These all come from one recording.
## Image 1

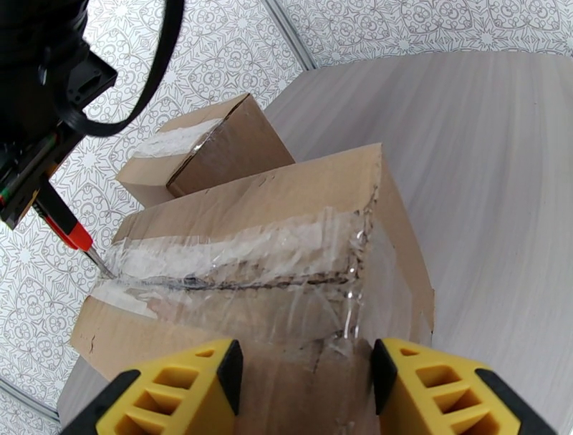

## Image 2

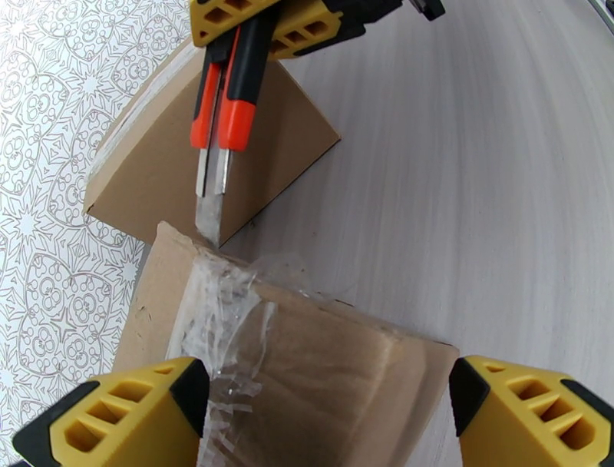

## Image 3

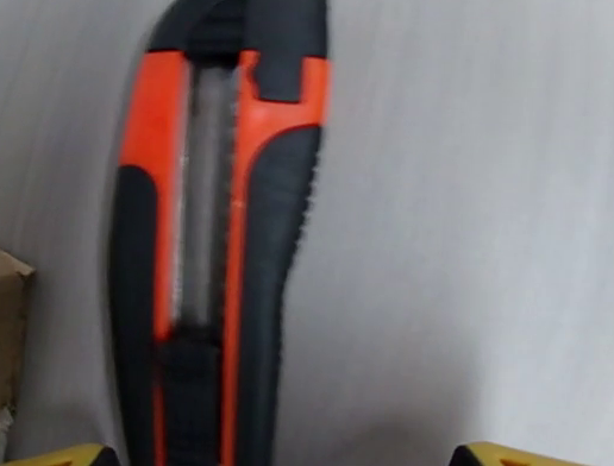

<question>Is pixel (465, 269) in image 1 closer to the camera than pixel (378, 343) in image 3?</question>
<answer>No.</answer>
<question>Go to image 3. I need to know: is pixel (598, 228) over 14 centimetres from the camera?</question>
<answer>No.</answer>
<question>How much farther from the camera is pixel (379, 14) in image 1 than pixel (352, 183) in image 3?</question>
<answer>46.8 centimetres.</answer>
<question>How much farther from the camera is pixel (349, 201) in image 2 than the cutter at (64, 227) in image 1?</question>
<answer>16.1 centimetres.</answer>
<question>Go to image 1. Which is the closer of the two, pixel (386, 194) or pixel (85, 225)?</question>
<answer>Pixel (386, 194).</answer>
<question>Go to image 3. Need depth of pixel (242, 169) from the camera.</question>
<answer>9.0 centimetres.</answer>
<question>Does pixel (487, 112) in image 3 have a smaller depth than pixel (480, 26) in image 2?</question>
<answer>Yes.</answer>
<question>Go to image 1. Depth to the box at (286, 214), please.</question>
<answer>13.2 centimetres.</answer>
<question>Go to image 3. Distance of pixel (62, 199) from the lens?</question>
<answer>10.8 centimetres.</answer>
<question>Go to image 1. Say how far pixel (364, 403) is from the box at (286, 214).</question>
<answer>8.4 centimetres.</answer>
